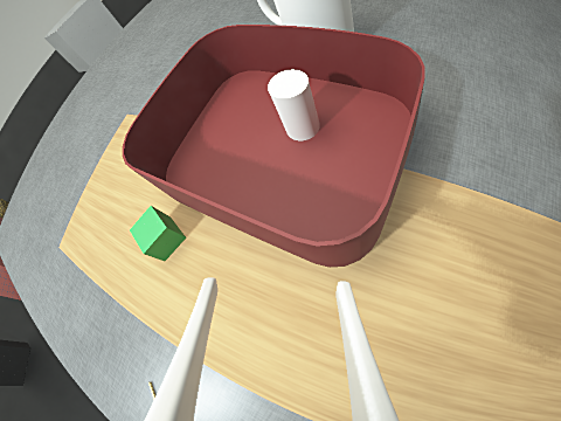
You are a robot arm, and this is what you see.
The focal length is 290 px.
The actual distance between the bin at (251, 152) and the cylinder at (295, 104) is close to 6.8 centimetres.
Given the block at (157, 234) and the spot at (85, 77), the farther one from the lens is the spot at (85, 77).
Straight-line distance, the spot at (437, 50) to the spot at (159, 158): 31.4 centimetres.
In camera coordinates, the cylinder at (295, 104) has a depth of 19.7 centimetres.
